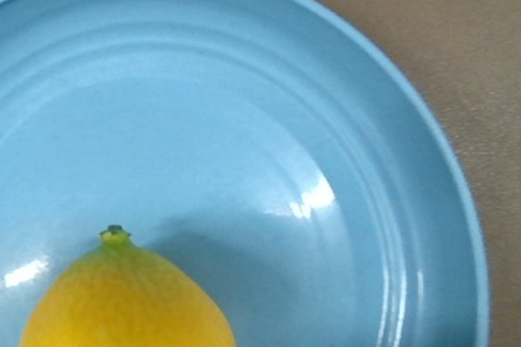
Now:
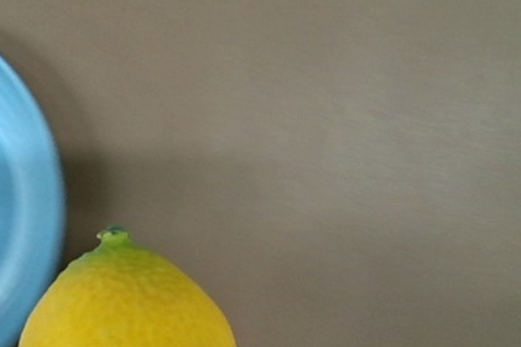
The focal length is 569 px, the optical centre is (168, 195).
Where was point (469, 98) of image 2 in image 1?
out of view
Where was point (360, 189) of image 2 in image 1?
out of view
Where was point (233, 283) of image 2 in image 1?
out of view
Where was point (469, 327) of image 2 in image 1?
out of view
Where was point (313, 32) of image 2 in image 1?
out of view
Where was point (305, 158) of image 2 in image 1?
out of view
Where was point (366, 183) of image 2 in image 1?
out of view
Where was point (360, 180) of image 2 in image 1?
out of view
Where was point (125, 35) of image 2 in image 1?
out of view
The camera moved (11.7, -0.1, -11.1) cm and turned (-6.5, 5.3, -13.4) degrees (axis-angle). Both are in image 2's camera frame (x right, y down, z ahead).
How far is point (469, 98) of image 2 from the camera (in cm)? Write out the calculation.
Match in image 1: out of view, so can't triangulate
Depth by eye ≈ 27.4 cm
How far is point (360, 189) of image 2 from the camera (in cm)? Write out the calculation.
Match in image 1: out of view, so can't triangulate
Depth by eye ≈ 28.1 cm
